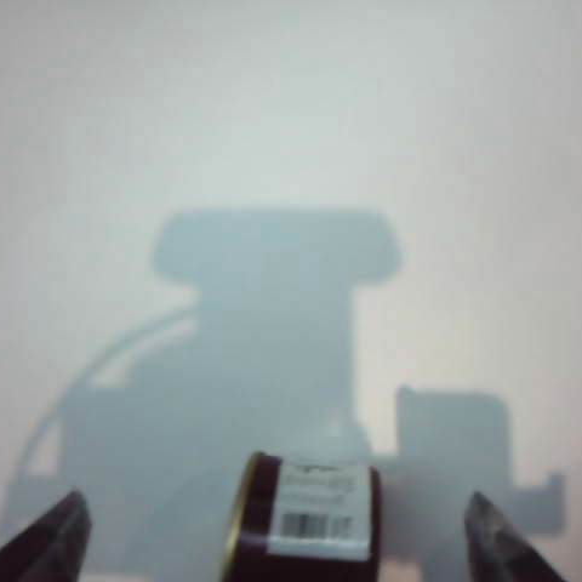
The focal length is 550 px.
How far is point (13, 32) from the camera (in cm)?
20.9
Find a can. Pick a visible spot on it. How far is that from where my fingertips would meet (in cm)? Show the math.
Where the fingertips would meet: pixel (275, 513), depth ≈ 9.5 cm
Can: pixel (307, 515), depth ≈ 13.5 cm
Forward = object depth − fingertip depth = 13.5 − 9.5 = 4.0 cm
Right of the fingertips ≈ 0.4 cm
Down from the fingertips ≈ 1.7 cm
Straight-line distance = √(forward² + right² + down²) = √(4.0² + 0.4² + 1.7²) = 4.4 cm
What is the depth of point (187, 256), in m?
0.196
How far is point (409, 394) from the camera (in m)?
0.187
